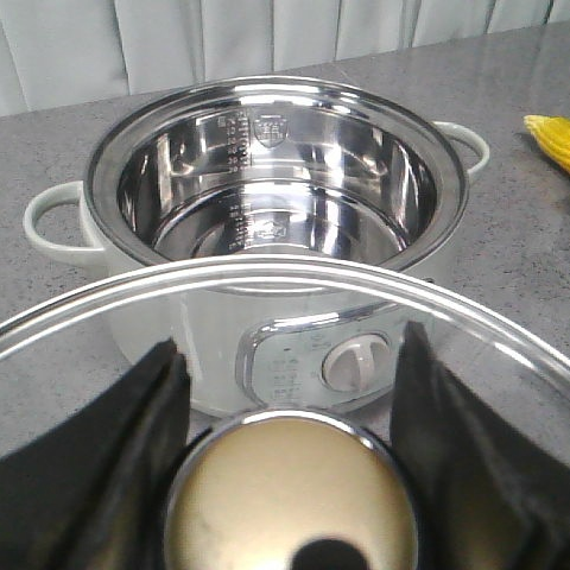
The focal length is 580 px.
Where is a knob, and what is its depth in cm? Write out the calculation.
Location: (352, 367)
Edge pixels: (324, 381), (389, 348)
Size in pixels = sqrt((389 - 324)^2 + (381 - 348)^2) = 73 px
Actual size: about 3.9 cm
Depth = focal length * actual size / size in pixels = 580 * 3.9 / 73 = 31.0 cm
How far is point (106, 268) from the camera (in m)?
0.33
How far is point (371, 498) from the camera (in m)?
0.09
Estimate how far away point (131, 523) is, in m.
0.08
